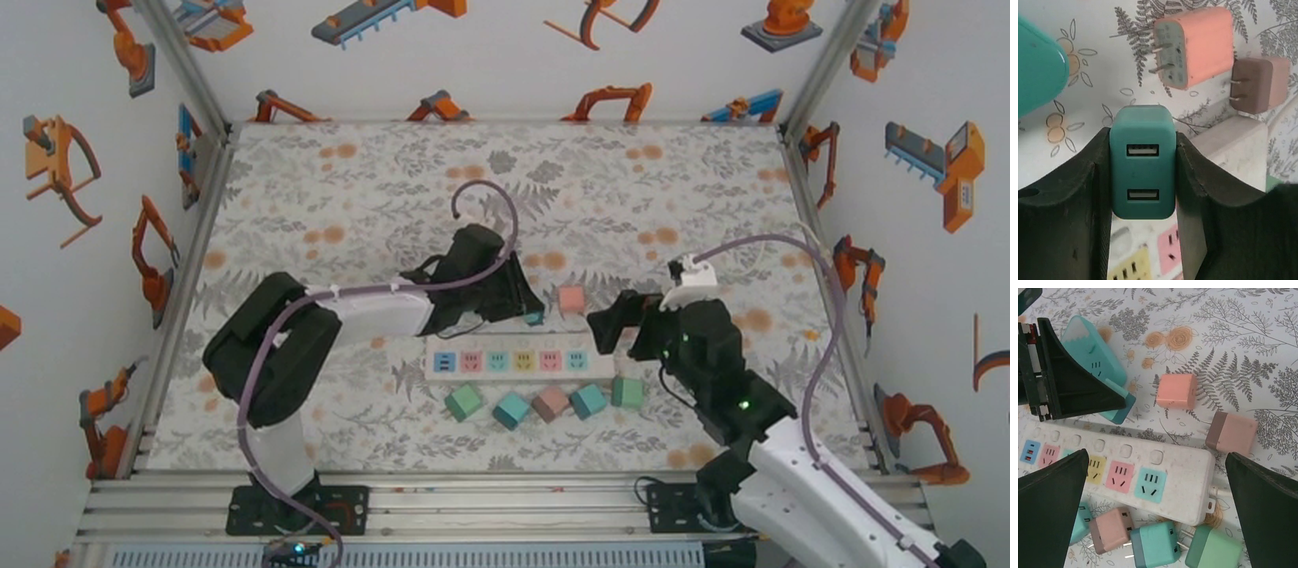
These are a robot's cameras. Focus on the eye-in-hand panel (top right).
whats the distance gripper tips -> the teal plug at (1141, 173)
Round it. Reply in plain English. That's about 3 cm.
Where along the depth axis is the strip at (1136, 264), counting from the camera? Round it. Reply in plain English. About 18 cm from the camera.
